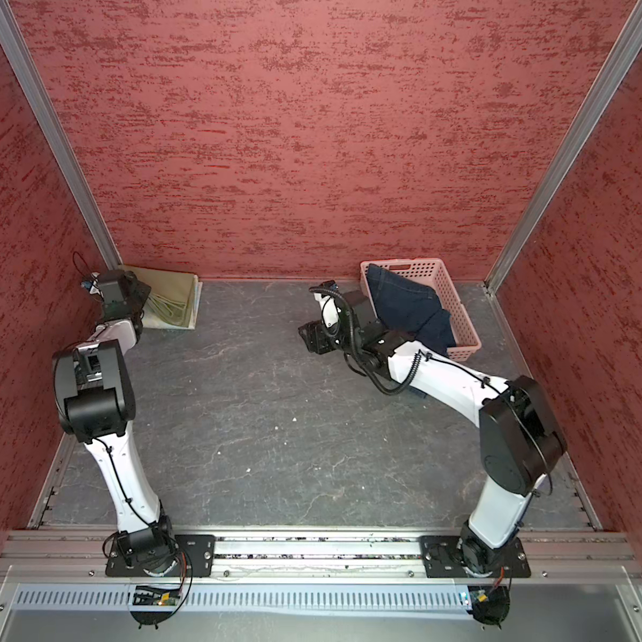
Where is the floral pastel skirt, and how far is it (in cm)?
(199, 285), 121.8 cm
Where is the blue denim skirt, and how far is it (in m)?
(396, 295), 1.174 m
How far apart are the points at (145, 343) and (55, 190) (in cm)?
43.8
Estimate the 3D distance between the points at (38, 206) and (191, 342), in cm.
48.3
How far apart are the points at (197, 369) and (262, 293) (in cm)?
32.6
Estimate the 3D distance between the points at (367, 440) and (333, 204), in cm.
61.5
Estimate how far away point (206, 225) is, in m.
1.108
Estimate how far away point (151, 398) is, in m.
0.977
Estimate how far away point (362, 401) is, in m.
0.977
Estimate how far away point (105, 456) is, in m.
0.586
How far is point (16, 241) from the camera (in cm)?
79.1
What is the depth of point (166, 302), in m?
1.046
